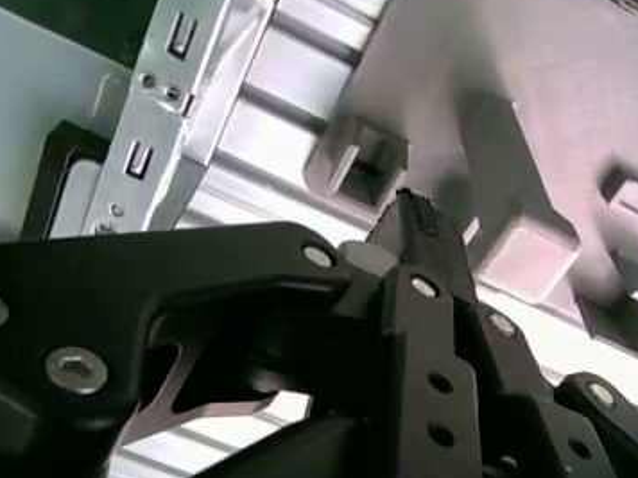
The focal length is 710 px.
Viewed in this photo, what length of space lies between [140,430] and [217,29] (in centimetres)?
11.2

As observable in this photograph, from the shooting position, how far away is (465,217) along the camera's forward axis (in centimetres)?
35.9

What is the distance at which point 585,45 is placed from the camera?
332 mm

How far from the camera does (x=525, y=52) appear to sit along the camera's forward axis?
0.337 m

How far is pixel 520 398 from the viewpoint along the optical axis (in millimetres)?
103

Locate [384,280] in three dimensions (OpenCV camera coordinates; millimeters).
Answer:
(12, 7, 124)

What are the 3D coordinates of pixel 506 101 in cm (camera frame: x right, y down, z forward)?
(9.2, -6.7, 34.7)

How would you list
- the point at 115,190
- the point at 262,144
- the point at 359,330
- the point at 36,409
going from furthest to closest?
the point at 262,144, the point at 115,190, the point at 359,330, the point at 36,409

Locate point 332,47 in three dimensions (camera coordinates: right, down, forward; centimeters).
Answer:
(0.7, -9.3, 35.1)

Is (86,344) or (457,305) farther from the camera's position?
(457,305)

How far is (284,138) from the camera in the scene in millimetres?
376

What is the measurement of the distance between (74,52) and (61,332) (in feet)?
0.461

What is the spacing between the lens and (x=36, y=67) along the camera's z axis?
8.08 inches

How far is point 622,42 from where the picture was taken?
0.329m

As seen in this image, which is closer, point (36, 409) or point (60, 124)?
point (36, 409)

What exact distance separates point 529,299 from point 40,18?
0.571 ft

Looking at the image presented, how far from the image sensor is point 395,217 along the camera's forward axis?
15.5 cm

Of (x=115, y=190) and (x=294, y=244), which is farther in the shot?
(x=115, y=190)

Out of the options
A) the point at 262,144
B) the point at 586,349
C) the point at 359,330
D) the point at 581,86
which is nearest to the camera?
the point at 359,330

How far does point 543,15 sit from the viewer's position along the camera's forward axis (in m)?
0.328

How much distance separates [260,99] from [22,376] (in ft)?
1.001

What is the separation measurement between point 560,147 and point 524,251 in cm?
14.5
